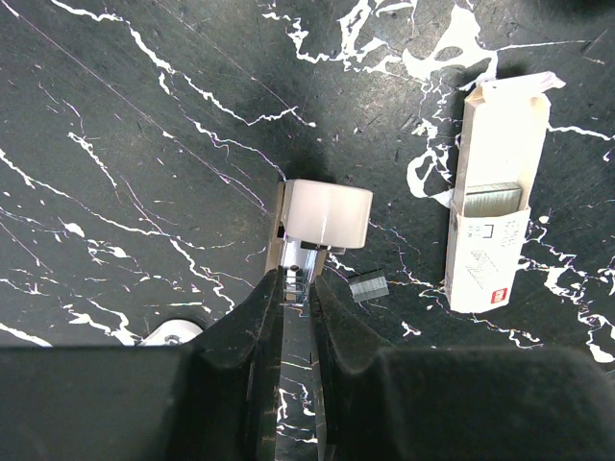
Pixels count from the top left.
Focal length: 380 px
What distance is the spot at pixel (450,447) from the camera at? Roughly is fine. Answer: Maybe 0.03 meters.
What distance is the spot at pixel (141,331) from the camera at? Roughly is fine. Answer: Maybe 0.22 meters.
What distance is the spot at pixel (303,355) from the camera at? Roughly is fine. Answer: Maybe 0.23 meters.
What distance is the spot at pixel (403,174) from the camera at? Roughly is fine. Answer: Maybe 0.16 meters.
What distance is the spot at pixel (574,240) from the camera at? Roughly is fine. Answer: Maybe 0.19 meters.
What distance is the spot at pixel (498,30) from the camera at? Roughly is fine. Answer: Maybe 0.13 meters.
